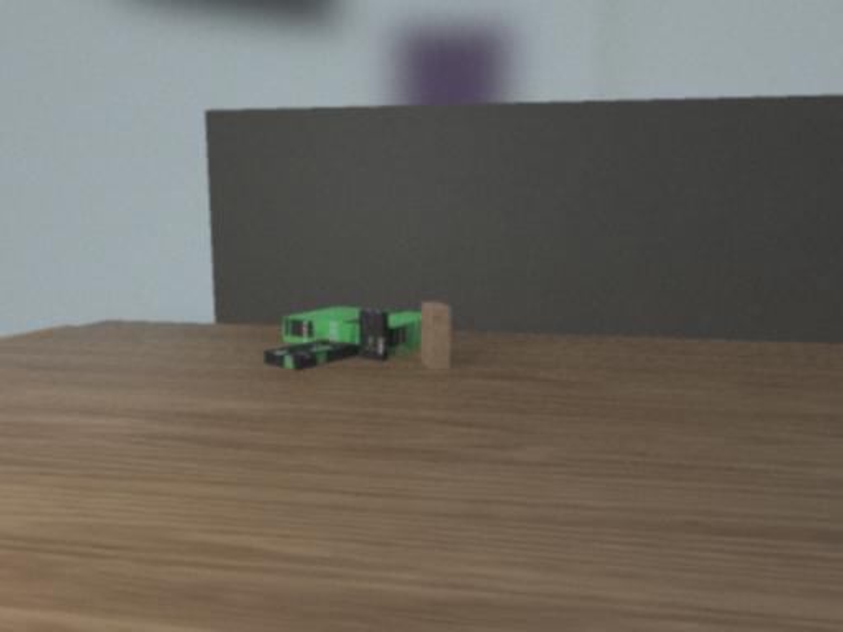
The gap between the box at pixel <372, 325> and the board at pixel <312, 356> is 8 mm.
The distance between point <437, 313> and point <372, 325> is 76 mm.
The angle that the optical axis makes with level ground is 8°.
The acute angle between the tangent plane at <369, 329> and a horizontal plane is 90°.
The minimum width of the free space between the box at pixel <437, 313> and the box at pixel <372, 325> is 33 mm.
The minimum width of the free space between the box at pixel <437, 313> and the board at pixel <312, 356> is 69 mm.
